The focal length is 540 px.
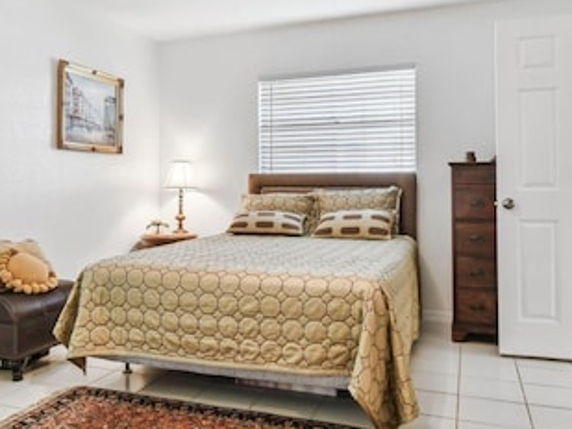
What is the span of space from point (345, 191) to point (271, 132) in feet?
3.04

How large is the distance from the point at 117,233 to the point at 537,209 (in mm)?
3154

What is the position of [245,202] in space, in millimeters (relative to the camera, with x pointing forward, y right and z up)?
(4474, -349, 105)

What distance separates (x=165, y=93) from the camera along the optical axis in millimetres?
5088

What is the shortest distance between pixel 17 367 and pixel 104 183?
5.89ft

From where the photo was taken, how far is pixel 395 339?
2258 mm

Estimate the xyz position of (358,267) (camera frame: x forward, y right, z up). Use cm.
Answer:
(265, 34, -25)

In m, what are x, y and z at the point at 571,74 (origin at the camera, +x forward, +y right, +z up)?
(3.37, 1.70, 0.85)

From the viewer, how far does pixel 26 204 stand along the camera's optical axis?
350 cm

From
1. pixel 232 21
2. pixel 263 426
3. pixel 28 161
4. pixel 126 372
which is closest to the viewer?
pixel 263 426

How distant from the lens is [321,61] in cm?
460

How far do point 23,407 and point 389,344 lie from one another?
172 centimetres

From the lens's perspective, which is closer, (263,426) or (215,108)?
(263,426)

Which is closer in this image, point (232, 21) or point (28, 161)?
point (28, 161)

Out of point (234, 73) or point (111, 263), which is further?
point (234, 73)

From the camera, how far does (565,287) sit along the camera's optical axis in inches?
135

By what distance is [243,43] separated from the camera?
4.83 m

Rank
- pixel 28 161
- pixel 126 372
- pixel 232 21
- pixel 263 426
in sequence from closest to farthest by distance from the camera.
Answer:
pixel 263 426 < pixel 126 372 < pixel 28 161 < pixel 232 21

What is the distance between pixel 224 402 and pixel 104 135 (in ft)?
8.29

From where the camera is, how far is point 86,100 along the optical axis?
404 centimetres

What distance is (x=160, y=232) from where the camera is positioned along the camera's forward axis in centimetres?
502

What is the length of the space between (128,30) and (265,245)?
2.44 meters

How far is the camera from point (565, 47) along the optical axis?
3.37m
